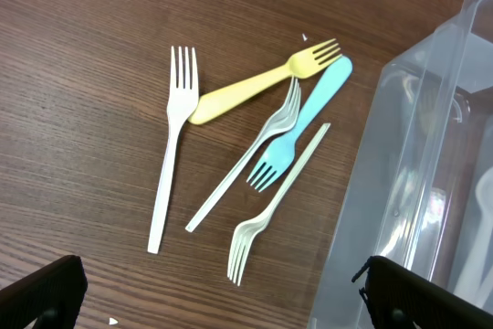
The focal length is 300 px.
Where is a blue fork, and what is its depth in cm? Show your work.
Location: (304, 114)
Endpoints: (255, 189), (348, 58)
Span in the image = √((348 - 255)² + (189 - 58)²) = 161 px
True span ≈ 15.6 cm
Distance from the camera = focal length · true span / span in the image = 300 · 15.6 / 161 = 29.1 cm
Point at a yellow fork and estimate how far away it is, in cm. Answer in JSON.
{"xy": [254, 82], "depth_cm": 26.2}
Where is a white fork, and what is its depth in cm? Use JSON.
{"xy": [170, 147], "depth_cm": 24.9}
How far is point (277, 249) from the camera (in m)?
0.26
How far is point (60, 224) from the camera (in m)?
0.23
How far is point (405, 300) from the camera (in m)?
0.07
